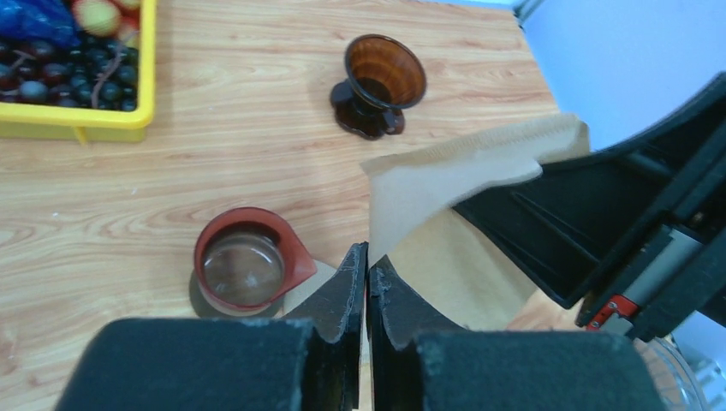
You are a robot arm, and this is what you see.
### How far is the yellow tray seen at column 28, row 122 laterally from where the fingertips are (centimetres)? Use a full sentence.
Compared with the fingertips, the yellow tray sits off to the side by 28.1 cm to the left.

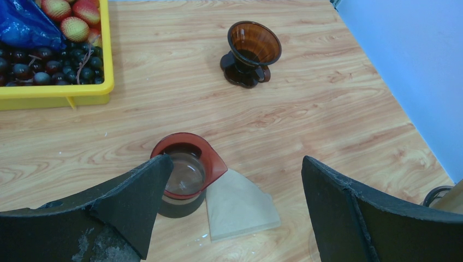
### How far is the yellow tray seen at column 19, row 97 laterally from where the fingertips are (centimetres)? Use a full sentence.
Compared with the fingertips, the yellow tray sits off to the side by 29.5 cm to the left.

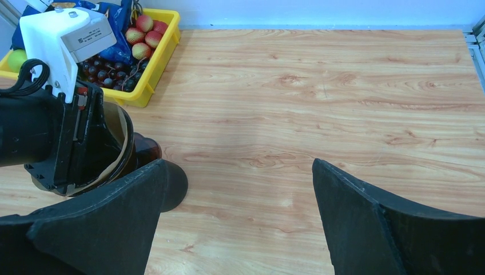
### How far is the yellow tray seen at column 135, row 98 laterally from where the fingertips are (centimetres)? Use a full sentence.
Compared with the fingertips, the yellow tray sits off to the side by 19.8 cm to the left.

